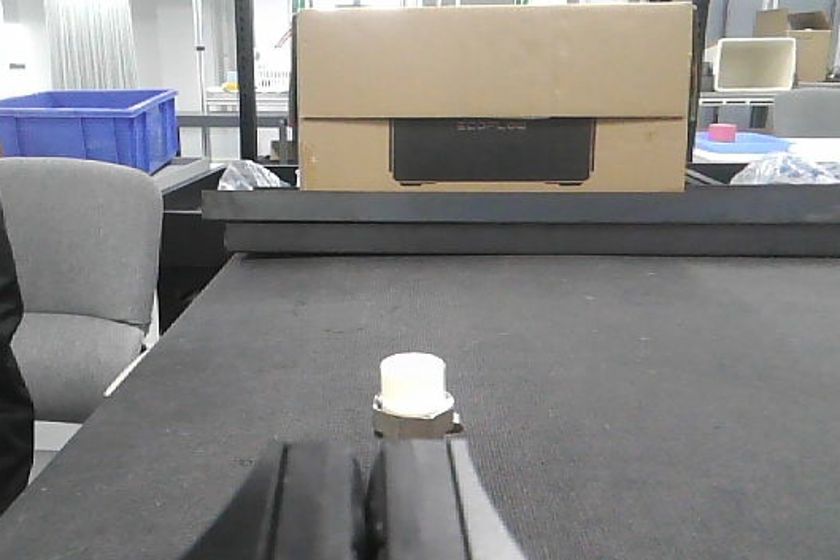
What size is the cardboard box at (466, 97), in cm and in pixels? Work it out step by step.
Physical span ≈ 45.0 cm
Edge pixels: (299, 97), (688, 97)
Apparent span = 688 − 299 = 389 px
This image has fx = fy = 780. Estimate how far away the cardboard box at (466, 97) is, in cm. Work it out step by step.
Depth = focal length × physical span ÷ apparent span = 780 × 45.0 ÷ 389 = 90.2 cm
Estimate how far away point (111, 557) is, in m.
0.39
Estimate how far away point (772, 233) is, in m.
0.91
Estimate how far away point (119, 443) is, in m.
0.51
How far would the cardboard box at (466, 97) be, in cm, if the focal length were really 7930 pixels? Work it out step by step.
Depth = focal length × physical span ÷ apparent span = 7930 × 45.0 ÷ 389 = 917.4 cm
